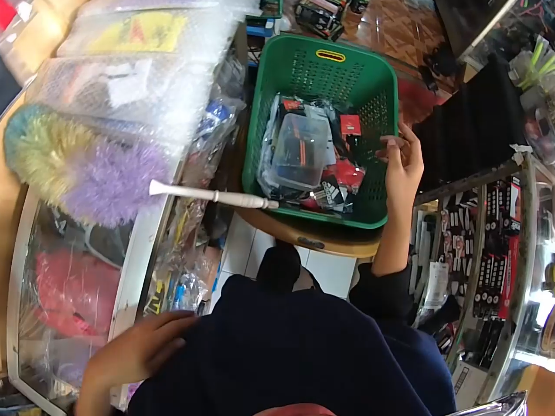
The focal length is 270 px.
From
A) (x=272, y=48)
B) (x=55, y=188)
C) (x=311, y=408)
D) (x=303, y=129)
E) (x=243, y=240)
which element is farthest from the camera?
(x=243, y=240)

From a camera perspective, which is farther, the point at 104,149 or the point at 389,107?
the point at 389,107

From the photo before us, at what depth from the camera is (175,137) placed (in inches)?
14.46

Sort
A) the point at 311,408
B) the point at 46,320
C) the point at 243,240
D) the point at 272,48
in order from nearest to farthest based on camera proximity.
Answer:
the point at 311,408, the point at 46,320, the point at 272,48, the point at 243,240

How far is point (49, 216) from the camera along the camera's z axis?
1.339 ft

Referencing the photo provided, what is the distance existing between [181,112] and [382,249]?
0.372 m

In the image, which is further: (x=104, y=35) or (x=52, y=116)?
(x=104, y=35)

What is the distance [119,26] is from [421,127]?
48.85 inches

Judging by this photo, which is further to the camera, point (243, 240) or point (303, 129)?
point (243, 240)

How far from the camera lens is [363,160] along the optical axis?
0.920 metres

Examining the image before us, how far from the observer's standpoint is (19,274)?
32.3cm

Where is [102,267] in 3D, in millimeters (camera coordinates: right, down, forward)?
(-316, 111, 407)

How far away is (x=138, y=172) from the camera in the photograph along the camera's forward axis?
33.5 centimetres

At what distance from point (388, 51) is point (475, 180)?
941 mm

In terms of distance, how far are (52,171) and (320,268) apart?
125.6 centimetres

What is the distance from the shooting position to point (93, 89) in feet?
1.038

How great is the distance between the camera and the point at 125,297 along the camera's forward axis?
1.140ft

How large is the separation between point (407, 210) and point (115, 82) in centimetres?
48.1

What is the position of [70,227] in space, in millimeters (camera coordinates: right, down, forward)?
(-367, 36, 375)

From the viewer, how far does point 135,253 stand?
0.361 metres

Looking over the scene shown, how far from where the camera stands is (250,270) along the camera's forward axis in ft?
4.391

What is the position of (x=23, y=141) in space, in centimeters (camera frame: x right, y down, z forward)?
(-39.2, -10.7, 26.9)

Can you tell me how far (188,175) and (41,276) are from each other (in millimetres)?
368
